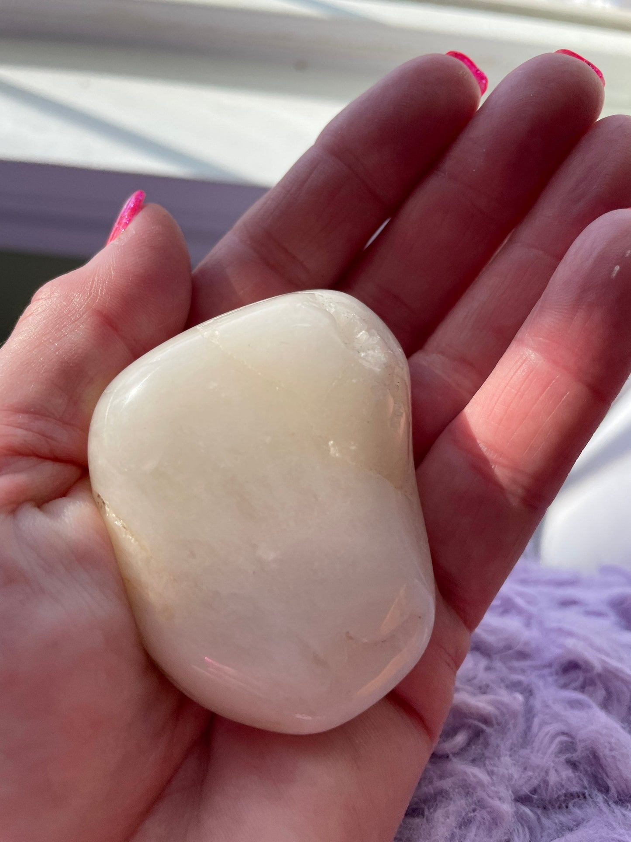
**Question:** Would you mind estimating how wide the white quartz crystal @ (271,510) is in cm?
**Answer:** 4.6cm

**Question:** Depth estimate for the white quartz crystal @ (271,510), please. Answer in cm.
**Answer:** 16.7cm

